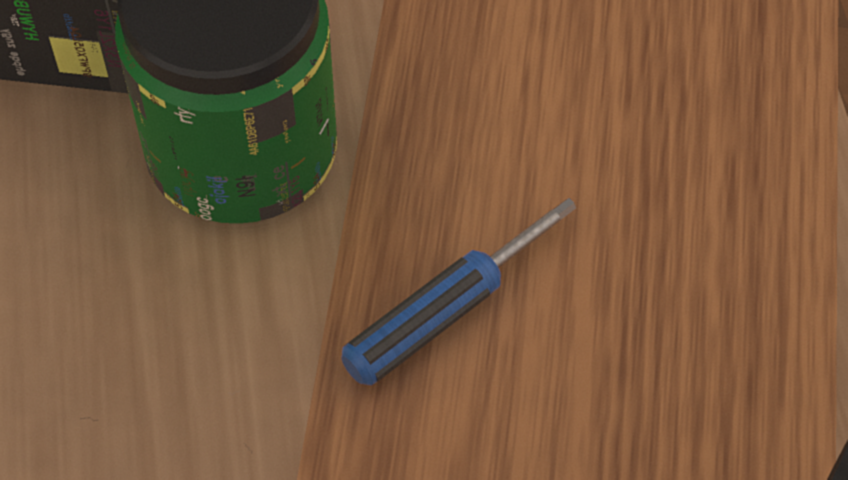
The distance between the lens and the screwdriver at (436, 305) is 71.5 centimetres.
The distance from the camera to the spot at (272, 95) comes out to 68.2 centimetres.
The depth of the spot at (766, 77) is 80.4 centimetres.
